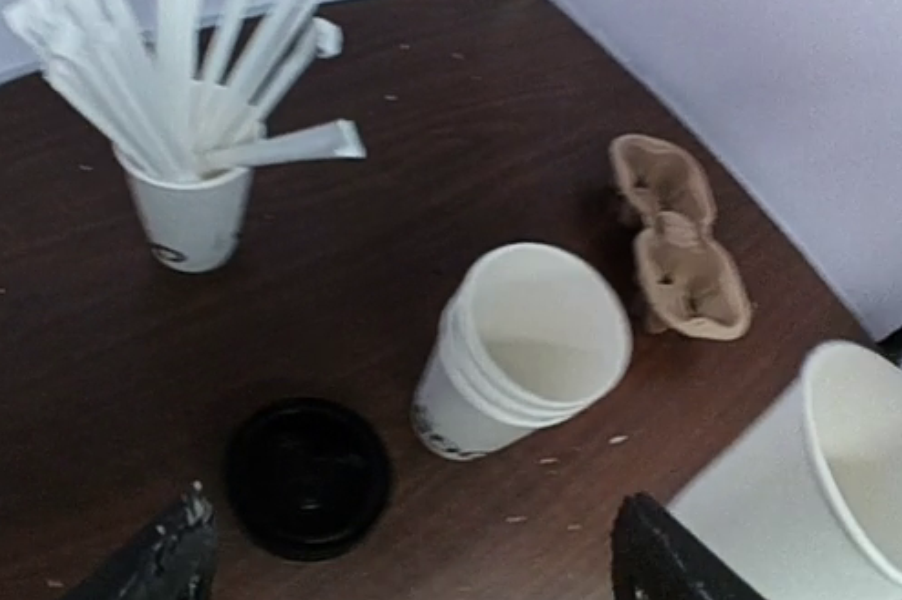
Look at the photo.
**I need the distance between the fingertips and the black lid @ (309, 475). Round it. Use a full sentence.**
The distance from the fingertips to the black lid @ (309, 475) is 25 cm.

